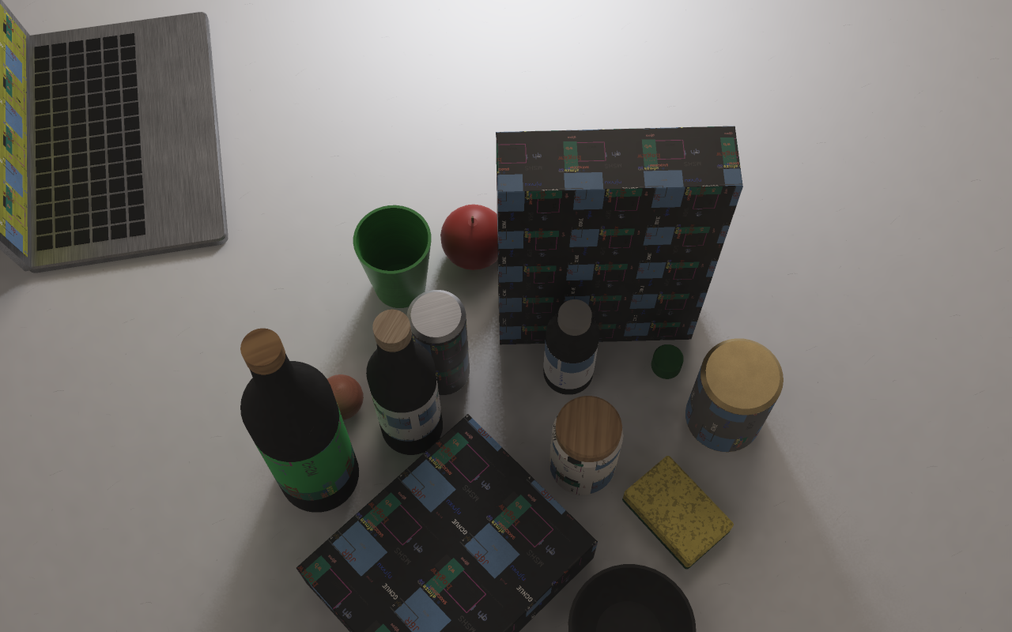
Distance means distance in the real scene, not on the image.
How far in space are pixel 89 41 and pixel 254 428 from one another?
61.8 centimetres

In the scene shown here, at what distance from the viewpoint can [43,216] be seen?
1.255 m

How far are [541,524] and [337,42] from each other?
0.622 meters

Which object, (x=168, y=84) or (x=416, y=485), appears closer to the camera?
(x=416, y=485)

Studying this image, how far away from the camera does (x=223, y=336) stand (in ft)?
3.972

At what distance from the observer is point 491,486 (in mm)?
1080

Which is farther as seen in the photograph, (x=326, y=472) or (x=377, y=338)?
(x=326, y=472)

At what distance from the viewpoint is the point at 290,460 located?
3.264 feet

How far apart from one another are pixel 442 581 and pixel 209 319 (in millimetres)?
377

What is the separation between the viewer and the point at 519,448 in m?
1.160

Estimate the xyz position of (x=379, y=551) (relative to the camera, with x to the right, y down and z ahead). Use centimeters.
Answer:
(-11.1, 20.7, 105.5)

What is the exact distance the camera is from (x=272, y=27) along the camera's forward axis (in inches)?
54.18

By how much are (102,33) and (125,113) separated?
0.116 m

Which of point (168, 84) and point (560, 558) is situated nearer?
point (560, 558)

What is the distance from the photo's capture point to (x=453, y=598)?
103.7 centimetres

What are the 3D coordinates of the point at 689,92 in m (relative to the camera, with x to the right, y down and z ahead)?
(0.203, -0.248, 1.337)

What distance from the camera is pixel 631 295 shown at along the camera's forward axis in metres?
1.112
